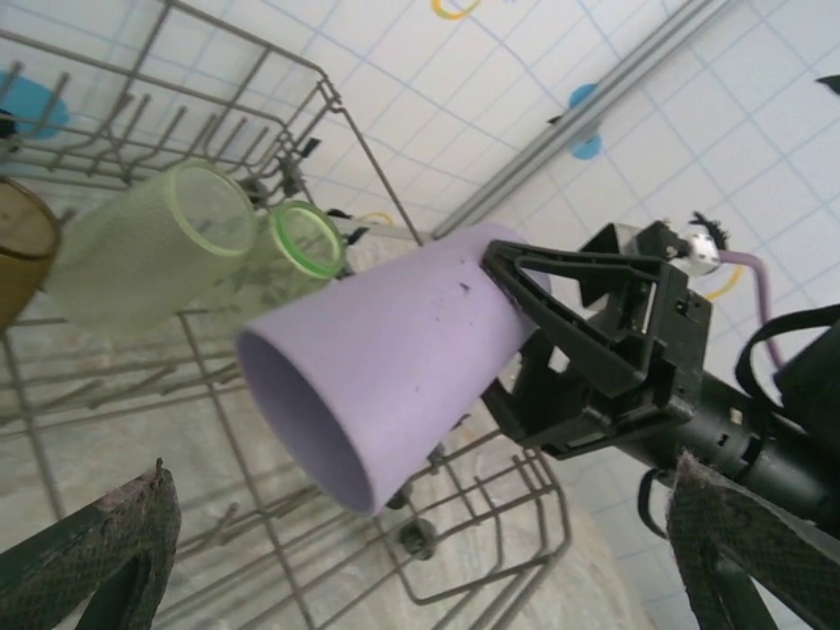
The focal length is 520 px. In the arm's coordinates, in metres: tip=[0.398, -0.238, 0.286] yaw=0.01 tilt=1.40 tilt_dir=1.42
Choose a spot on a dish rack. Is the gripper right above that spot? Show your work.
Dish rack: at (71, 381)
Spot straight below the gripper: below the image
Error right in the image ≈ -0.059 m
Error up in the image ≈ 0.174 m
Image right, in the arm's axes = (cos(yaw), sin(yaw)) = (cos(0.01), sin(0.01)) = (1.000, 0.010)
Image up, in the arm's axes = (-sin(yaw), cos(yaw)) = (-0.010, 1.000)
Move = error right * image right + error up * image up = -0.059 * (1.000, 0.010) + 0.174 * (-0.010, 1.000) = (-0.061, 0.173) m
New position = tip + move = (0.398, -0.238) + (-0.061, 0.173) = (0.337, -0.065) m
Distance to move = sqrt((-0.061)^2 + 0.173^2) = 0.183 m
Lined up (within 0.02 m)? 0.183 >= 0.02, so no
